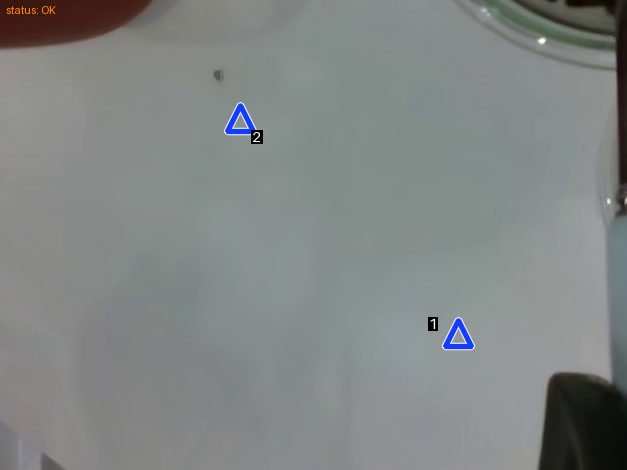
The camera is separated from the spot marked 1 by 26.0cm.
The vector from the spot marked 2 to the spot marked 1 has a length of 10.3cm.
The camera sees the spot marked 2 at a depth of 28.0cm.
